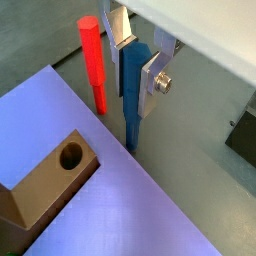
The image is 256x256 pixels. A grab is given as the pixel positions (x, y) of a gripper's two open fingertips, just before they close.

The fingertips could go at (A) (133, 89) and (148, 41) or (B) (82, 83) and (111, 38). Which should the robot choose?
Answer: B

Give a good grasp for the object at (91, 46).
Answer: [[74, 61], [111, 53]]

